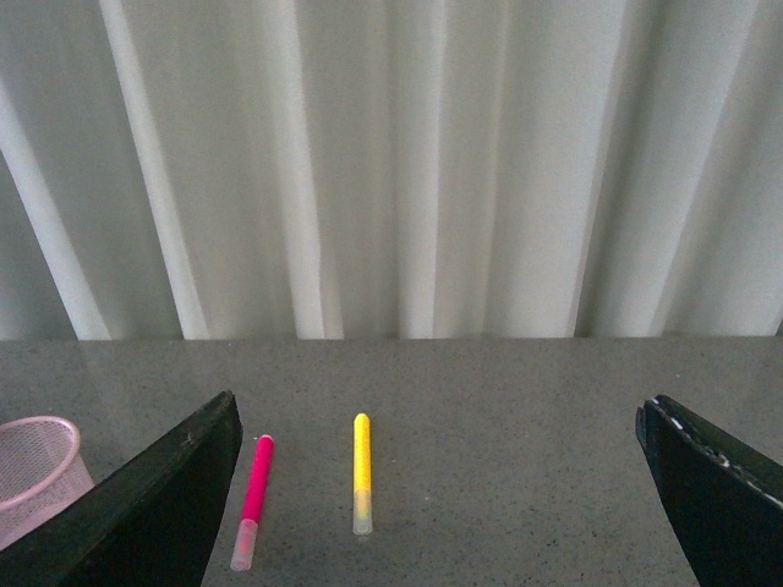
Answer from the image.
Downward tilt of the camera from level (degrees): 27 degrees
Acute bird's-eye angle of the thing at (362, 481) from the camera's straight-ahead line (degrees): 3 degrees
